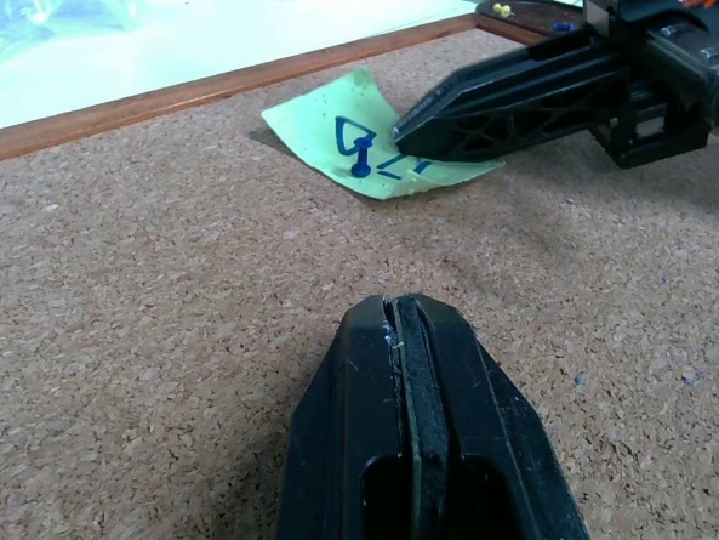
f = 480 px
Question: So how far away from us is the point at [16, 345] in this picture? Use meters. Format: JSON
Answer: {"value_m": 0.105}

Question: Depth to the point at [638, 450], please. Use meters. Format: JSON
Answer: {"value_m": 0.099}

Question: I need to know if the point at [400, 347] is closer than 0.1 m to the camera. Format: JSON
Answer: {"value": true}

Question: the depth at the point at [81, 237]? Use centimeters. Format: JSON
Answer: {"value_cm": 13.3}

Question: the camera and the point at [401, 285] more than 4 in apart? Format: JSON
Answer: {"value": true}

